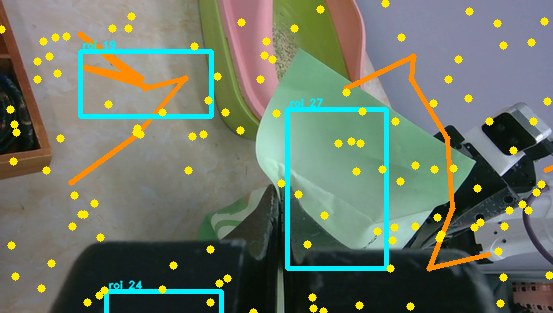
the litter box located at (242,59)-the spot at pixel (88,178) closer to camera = the spot at pixel (88,178)
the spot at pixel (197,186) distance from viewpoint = 358 mm
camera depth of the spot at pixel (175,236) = 321 mm
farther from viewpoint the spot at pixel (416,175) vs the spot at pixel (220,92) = the spot at pixel (220,92)
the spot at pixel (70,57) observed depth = 305 mm
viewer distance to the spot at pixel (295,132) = 126 mm
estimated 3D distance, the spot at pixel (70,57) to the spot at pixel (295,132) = 313 mm
